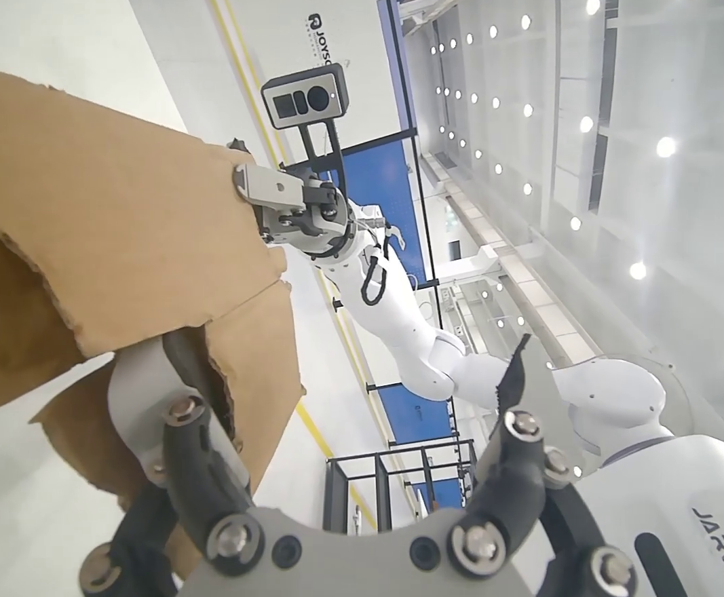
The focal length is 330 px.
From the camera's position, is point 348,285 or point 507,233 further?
point 507,233

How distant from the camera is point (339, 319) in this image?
153.85 inches

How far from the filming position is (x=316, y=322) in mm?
3018

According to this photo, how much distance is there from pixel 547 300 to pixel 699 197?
2718 millimetres

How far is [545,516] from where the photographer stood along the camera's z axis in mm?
68

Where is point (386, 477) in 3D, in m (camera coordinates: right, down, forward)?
(0.178, 1.296, 2.254)

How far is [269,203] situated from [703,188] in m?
5.185

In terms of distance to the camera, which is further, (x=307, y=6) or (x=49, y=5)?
(x=307, y=6)

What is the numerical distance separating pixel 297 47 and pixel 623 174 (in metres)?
4.478

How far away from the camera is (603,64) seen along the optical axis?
428.9 cm

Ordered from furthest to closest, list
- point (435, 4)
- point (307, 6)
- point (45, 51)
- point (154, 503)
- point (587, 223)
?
point (435, 4) > point (587, 223) > point (307, 6) > point (45, 51) > point (154, 503)

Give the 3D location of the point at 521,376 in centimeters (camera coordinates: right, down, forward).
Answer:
(5.0, 2.4, 10.0)

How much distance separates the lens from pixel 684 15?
315.1 centimetres

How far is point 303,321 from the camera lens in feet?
8.855

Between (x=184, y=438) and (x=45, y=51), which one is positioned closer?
(x=184, y=438)

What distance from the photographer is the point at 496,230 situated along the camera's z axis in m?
7.141

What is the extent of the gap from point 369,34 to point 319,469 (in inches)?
125.09

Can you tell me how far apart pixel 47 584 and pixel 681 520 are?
0.499 metres

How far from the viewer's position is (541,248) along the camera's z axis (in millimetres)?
6198

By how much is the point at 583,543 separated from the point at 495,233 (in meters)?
7.725

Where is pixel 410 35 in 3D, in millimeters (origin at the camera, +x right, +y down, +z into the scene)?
(1002, -5468, 6928)

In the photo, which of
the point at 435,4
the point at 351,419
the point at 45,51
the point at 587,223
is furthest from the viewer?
the point at 435,4

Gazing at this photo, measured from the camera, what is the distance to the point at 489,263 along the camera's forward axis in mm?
6779
